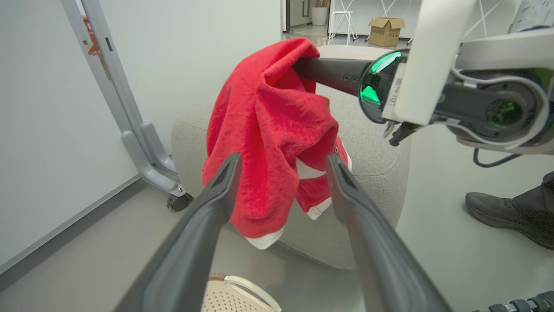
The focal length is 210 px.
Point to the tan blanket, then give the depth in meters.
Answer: This photo doesn't show any tan blanket.
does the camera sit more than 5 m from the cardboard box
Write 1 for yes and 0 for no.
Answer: 0
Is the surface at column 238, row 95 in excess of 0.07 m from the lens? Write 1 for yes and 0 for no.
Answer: 1
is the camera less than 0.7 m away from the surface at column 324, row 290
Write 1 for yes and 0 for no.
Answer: 1
